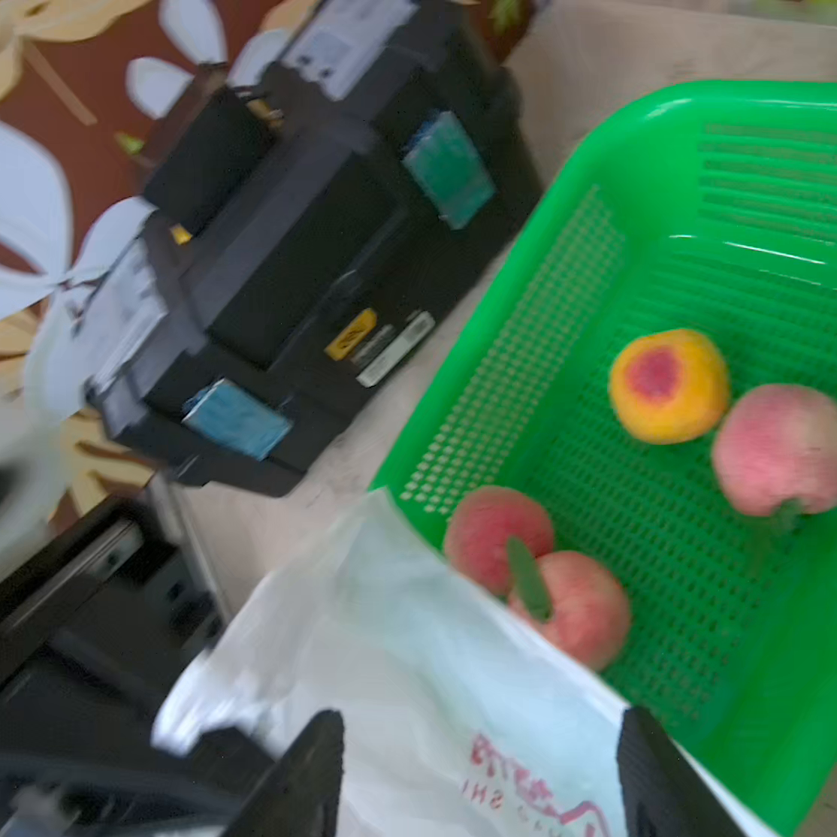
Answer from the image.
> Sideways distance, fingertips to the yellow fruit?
right 10.9 cm
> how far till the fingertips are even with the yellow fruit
22.1 cm
